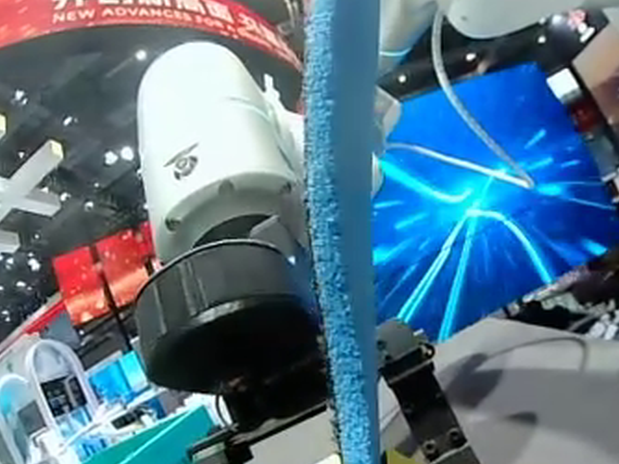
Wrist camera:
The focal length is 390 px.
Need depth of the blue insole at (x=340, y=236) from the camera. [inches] It's 2.4 inches away.
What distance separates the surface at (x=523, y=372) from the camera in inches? 17.2 inches, roughly.
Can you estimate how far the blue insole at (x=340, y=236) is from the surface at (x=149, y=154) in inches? The distance is about 8.0 inches.
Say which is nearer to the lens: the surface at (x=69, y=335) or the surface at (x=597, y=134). It looks like the surface at (x=597, y=134) is nearer.
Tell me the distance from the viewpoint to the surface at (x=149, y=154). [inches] Estimated at 9.0 inches.
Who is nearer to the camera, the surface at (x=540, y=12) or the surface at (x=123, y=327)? the surface at (x=540, y=12)
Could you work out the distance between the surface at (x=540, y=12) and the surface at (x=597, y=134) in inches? Best guess: 191.3 inches.
